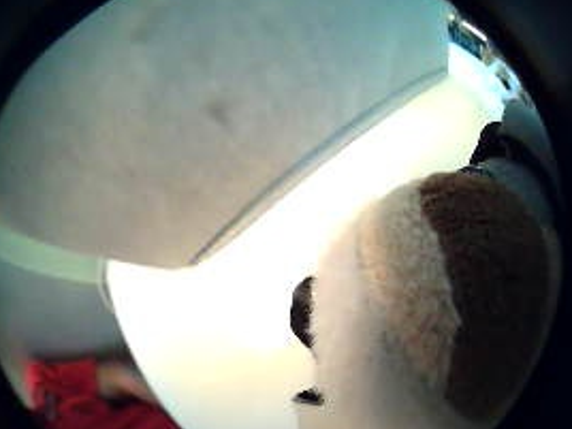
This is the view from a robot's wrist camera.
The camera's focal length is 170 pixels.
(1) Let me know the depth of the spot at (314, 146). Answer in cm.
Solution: 7.3cm.
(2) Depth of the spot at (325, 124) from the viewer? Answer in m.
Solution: 0.067m.
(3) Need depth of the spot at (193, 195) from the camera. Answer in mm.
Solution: 60mm.
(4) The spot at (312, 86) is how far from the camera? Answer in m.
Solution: 0.049m.
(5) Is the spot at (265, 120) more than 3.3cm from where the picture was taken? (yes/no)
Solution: Yes.
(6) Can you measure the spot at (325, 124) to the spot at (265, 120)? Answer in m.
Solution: 0.030m.
